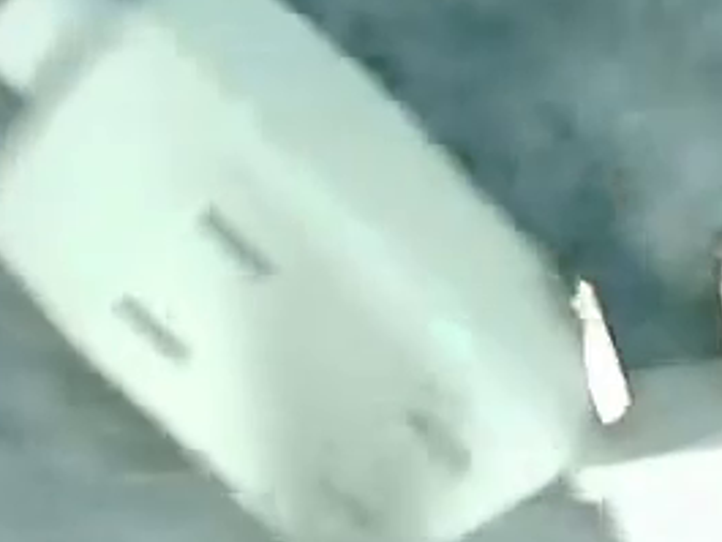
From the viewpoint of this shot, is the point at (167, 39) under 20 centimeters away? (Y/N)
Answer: Y
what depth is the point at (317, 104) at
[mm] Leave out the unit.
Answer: 99
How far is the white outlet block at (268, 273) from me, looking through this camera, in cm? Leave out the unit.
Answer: 9.8
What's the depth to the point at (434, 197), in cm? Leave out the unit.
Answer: 10.2
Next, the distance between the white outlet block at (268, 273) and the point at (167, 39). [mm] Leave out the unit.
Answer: 19
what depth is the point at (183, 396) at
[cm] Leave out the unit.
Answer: 10.6
